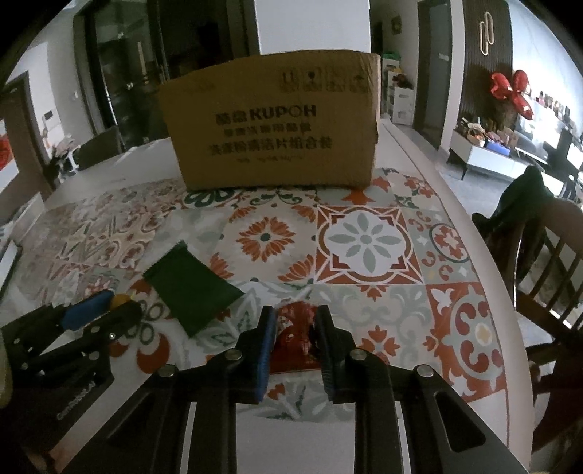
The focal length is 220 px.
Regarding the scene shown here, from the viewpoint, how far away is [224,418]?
0.05m

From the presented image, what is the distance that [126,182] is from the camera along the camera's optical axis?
0.35m

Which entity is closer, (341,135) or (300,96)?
(300,96)

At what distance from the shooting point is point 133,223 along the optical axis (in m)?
0.25

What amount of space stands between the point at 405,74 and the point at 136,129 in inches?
140.86

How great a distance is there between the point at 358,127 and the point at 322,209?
9.2 cm

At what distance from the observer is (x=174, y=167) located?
1.160 ft

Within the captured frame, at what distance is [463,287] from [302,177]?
0.20 metres

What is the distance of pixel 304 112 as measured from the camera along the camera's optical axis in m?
0.18

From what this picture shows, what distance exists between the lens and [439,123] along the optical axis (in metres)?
1.98

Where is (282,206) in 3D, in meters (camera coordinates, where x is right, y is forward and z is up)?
(-0.014, 0.233, 0.046)

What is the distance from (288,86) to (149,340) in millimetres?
247

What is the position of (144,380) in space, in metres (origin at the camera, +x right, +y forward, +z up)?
(-0.110, 0.117, -0.094)

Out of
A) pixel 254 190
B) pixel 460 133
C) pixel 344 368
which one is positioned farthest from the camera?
pixel 460 133

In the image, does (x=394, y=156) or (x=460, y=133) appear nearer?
(x=394, y=156)

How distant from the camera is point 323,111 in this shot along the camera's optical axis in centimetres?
18.0

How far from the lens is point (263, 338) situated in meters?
0.09

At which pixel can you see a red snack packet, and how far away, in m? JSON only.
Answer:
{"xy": [295, 327], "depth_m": 0.111}
